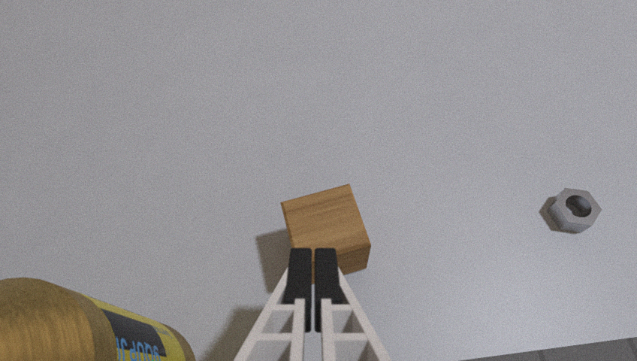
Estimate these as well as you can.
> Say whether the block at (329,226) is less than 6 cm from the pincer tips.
yes
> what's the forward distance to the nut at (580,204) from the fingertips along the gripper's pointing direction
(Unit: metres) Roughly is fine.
The nut at (580,204) lies ahead of the gripper tips, along the gripper axis, by 0.07 m.
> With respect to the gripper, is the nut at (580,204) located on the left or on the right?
The nut at (580,204) lies to the gripper's right.
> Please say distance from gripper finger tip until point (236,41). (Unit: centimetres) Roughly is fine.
From the end effector fingertips to point (236,41) it is 20 cm.
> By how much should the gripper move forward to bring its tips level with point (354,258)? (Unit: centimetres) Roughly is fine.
Along the gripper's pointing direction, point (354,258) lies ahead of the fingertips by 4 cm.
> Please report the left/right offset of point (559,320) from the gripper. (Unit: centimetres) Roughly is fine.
Measured sideways from the fingers, the position of point (559,320) is 11 cm right.
